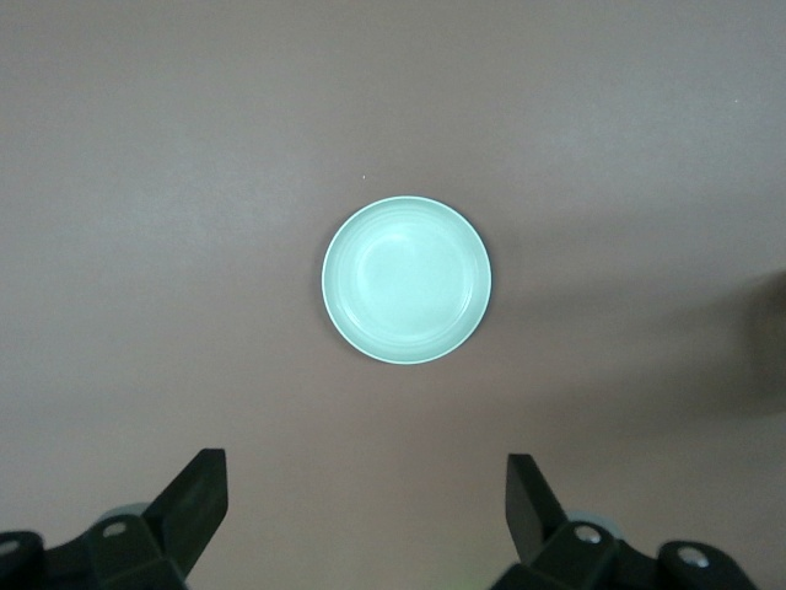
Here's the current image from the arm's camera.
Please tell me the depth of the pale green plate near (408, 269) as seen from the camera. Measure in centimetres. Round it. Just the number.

54

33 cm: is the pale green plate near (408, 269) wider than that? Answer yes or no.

No

